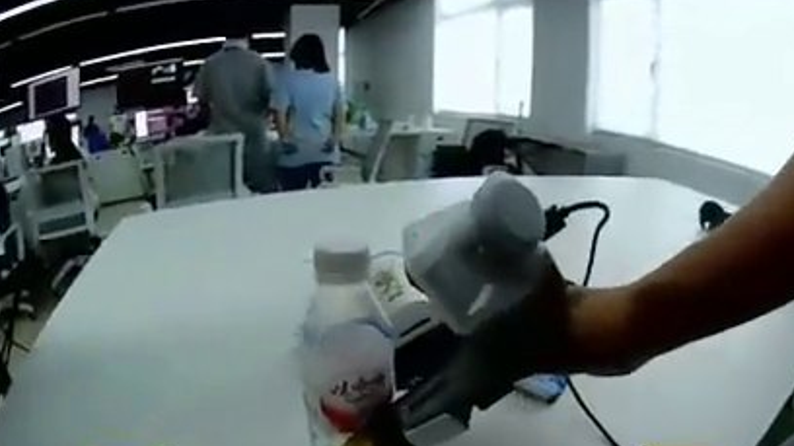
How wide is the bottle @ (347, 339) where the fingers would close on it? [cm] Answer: Looks like 5.2 centimeters.
